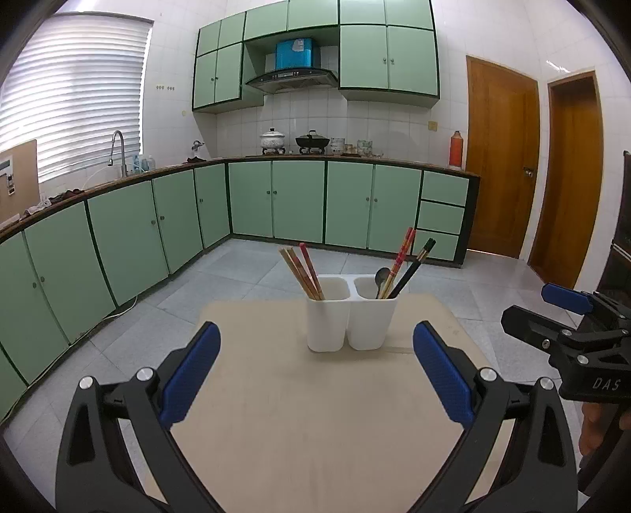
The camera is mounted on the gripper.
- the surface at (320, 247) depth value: 2.09m
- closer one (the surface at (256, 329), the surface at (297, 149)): The surface at (256, 329)
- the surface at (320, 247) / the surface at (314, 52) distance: 1.87m
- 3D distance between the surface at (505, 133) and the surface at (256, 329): 2.64m
